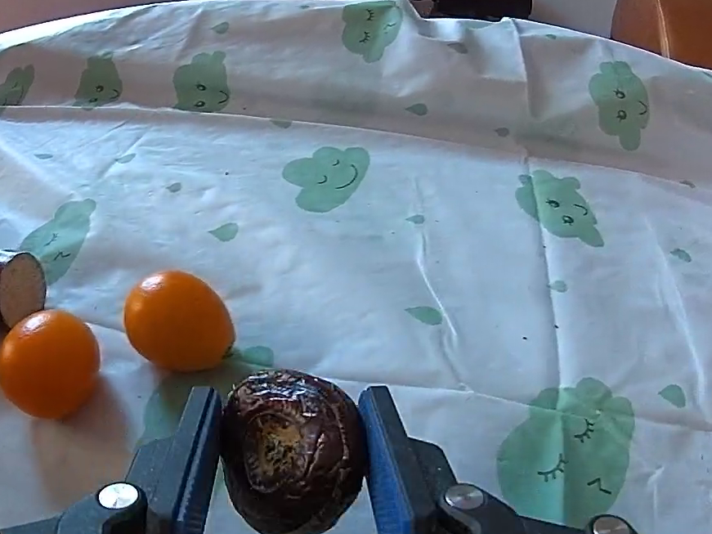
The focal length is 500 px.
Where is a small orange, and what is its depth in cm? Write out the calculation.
Location: (177, 321)
Endpoints: (131, 290), (225, 354)
Span in pixels = √((225 - 131)² + (354 - 290)²) = 114 px
Physical span ≈ 3.9 cm
Distance = focal length × physical span / span in pixels = 500 × 3.9 / 114 = 17.1 cm
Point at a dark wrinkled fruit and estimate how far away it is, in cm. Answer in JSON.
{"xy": [290, 432], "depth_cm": 10.3}
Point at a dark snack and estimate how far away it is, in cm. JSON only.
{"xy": [0, 288], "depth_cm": 17.3}
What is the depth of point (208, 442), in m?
0.098
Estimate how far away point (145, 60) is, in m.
0.339
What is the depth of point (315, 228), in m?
0.228
